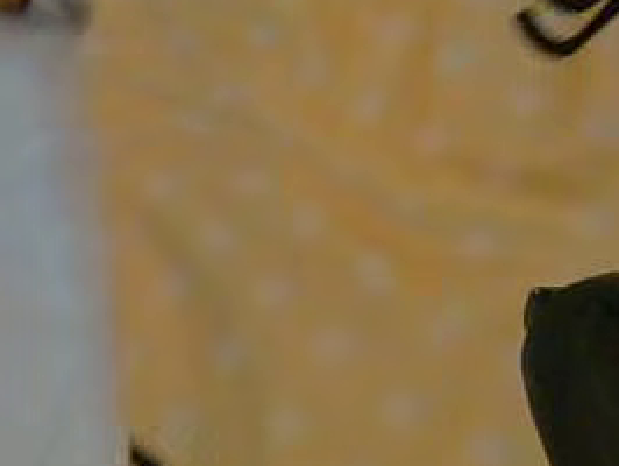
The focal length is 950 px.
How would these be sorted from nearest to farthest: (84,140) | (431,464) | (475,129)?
(431,464) < (475,129) < (84,140)

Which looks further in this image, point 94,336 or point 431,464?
point 94,336

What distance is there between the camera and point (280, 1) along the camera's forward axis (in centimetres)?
37.1

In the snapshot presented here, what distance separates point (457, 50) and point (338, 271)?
90mm

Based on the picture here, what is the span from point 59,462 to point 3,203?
0.121m

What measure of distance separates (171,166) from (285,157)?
0.131ft

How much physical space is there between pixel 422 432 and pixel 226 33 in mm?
172

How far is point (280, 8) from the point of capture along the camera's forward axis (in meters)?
0.370

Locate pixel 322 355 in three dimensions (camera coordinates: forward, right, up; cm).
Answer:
(28.6, 0.3, -3.7)

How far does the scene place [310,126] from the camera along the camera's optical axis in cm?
33.5

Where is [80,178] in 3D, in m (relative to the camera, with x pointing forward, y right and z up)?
(0.370, -0.091, 0.022)

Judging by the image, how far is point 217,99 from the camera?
345mm

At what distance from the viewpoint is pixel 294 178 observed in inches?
12.72

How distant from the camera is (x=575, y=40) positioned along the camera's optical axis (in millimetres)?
316

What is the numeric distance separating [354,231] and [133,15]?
0.132 m

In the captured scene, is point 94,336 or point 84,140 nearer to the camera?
point 94,336

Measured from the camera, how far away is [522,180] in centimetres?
30.2

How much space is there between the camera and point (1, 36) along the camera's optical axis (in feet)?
1.431

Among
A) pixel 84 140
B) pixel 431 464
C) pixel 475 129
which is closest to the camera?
pixel 431 464

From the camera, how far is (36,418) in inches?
12.00

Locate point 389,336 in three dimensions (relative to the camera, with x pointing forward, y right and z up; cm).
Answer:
(28.7, 2.3, -3.1)

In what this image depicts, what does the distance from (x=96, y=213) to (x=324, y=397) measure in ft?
0.422

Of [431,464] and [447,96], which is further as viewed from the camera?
[447,96]
